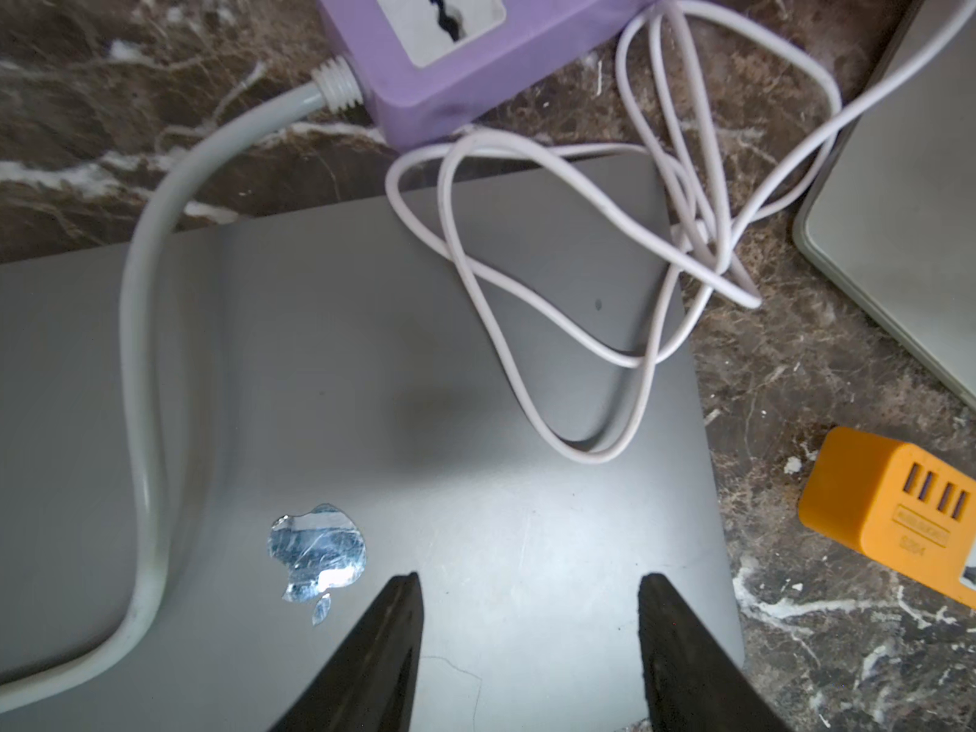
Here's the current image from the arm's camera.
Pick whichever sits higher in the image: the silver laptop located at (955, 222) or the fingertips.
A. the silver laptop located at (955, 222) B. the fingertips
A
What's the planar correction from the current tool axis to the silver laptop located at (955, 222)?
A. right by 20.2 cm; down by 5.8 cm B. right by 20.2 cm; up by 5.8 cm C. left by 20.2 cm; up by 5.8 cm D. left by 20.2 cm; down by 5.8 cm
B
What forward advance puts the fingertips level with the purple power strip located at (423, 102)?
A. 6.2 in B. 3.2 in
B
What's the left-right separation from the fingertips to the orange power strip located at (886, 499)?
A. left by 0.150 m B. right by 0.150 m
B
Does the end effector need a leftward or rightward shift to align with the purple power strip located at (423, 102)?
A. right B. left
B
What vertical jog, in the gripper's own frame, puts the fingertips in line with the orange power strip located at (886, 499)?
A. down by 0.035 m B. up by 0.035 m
A
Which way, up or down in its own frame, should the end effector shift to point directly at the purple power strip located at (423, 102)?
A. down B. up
B
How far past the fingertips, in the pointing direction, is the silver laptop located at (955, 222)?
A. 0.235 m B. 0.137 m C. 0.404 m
B
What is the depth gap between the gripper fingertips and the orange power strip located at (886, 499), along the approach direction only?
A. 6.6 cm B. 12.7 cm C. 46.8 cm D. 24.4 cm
A
